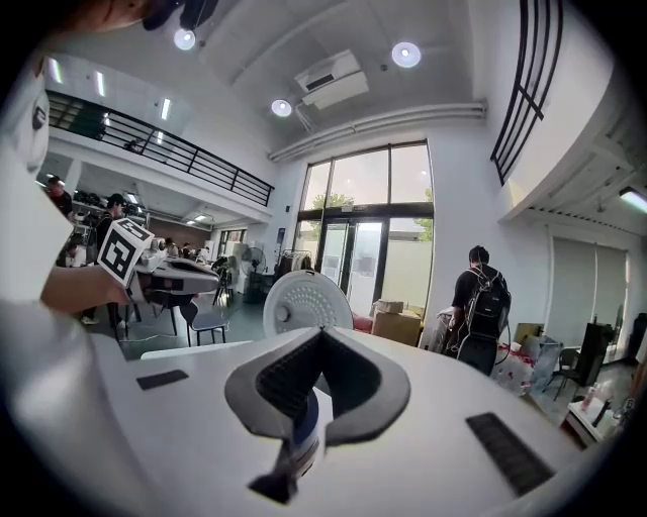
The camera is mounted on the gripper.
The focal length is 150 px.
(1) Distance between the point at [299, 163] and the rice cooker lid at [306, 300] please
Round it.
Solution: 17 feet
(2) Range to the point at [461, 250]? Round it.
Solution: 7 feet
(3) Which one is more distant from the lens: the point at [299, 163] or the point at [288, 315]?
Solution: the point at [299, 163]
